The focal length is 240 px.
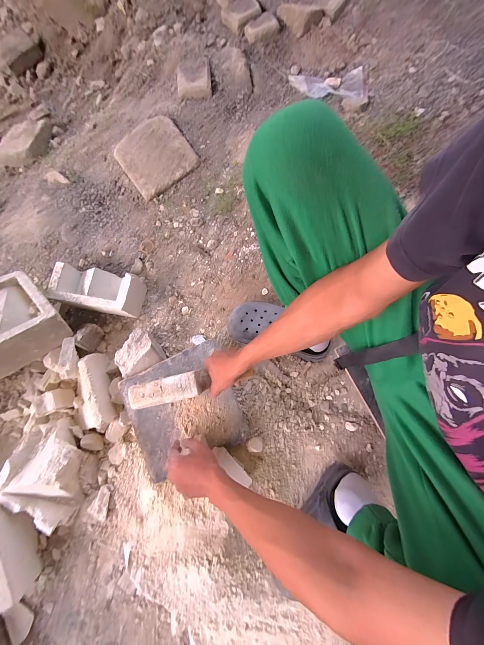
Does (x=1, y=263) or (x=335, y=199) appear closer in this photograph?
(x=335, y=199)

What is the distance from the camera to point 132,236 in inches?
27.91

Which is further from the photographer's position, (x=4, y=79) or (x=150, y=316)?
(x=4, y=79)

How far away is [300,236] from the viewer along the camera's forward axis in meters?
0.303

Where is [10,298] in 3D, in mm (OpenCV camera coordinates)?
(-550, -56, 577)

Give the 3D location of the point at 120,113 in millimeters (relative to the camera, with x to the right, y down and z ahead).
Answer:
(-389, -668, 777)

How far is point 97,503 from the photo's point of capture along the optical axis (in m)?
0.567

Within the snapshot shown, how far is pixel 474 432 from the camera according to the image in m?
0.249

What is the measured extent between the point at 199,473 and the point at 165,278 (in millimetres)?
501

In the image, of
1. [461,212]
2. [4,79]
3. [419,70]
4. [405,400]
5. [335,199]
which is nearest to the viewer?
[461,212]

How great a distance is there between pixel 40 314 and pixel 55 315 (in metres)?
0.049

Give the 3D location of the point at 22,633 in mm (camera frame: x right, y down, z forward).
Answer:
(-493, 698, 546)

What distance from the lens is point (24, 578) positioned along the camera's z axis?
533 millimetres

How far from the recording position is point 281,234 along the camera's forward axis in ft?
1.019

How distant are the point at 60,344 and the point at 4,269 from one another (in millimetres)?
315

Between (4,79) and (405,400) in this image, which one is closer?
(405,400)

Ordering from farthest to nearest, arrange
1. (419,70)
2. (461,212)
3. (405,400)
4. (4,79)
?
(4,79) > (419,70) > (405,400) > (461,212)

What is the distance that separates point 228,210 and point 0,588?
3.301ft

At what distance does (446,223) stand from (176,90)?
930mm

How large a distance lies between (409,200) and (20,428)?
49.71 inches

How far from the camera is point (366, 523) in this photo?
1.271ft

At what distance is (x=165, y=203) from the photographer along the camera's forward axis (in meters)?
0.712

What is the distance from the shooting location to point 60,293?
59.9 cm
